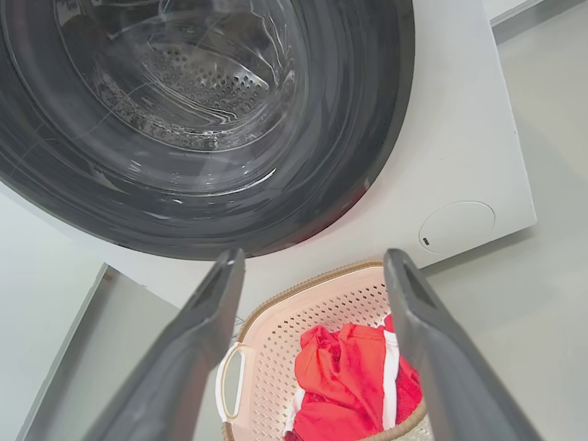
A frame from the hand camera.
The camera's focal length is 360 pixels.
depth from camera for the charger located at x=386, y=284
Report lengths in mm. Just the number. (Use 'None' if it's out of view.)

None

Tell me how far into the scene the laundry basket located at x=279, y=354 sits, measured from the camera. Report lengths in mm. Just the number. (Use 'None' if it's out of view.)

570

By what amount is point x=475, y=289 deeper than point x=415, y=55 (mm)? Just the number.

180

